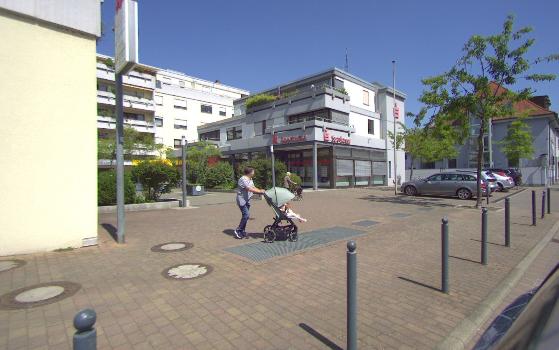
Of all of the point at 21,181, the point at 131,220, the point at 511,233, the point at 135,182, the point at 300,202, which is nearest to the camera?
the point at 21,181

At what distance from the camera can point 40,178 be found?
5.02 metres

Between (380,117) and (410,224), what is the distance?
22.6 m

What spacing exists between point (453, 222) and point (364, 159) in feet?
56.5

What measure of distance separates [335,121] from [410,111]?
1013 cm

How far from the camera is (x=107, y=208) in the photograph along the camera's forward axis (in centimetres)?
1094

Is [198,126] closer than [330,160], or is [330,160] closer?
[330,160]

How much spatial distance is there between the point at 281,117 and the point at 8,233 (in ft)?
73.4

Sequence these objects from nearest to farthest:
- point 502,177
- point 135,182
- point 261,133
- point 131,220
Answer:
point 131,220 → point 135,182 → point 502,177 → point 261,133

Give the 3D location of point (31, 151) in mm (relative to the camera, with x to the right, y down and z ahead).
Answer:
(-4172, -329, 4941)

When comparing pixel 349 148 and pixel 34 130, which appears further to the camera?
pixel 349 148

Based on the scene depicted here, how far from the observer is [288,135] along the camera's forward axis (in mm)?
22529

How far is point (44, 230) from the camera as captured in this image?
5.02 m

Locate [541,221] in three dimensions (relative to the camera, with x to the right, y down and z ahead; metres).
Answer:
(8.07, 1.47, 8.79)

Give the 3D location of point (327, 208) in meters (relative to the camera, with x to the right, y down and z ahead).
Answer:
(2.07, 1.39, 11.54)

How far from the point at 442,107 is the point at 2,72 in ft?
46.2

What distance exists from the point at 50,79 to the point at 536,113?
40780 millimetres

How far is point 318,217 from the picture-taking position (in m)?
9.14

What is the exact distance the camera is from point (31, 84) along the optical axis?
4.94 meters

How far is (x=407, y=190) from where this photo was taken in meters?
17.5

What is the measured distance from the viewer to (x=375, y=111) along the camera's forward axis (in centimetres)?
2791

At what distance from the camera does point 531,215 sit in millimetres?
10023

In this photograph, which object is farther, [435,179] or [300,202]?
[435,179]
